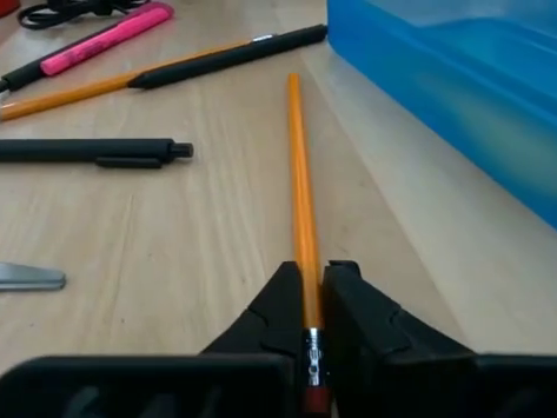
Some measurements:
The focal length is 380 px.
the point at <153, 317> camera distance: 11.1 cm
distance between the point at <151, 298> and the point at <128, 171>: 7.3 cm
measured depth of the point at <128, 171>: 16.7 cm
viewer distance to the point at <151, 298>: 11.5 cm
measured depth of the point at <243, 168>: 16.3 cm
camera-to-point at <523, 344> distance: 10.3 cm
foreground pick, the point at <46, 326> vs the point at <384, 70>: The point at <46, 326>
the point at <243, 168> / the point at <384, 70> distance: 10.3 cm
